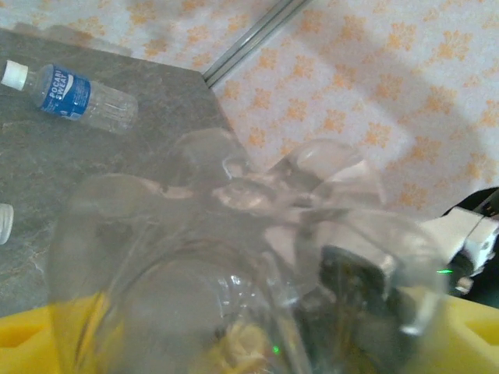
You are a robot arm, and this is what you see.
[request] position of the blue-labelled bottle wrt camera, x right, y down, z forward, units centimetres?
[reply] (-23.2, -11.9, 38.3)
